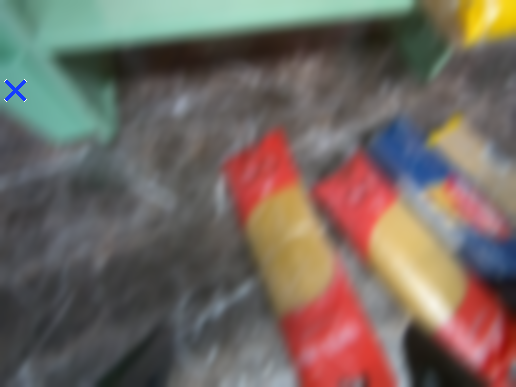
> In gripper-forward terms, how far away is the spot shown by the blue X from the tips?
about 18.0 centimetres
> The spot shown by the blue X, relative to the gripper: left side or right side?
left
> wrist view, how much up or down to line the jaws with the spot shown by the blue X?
7.6 centimetres up
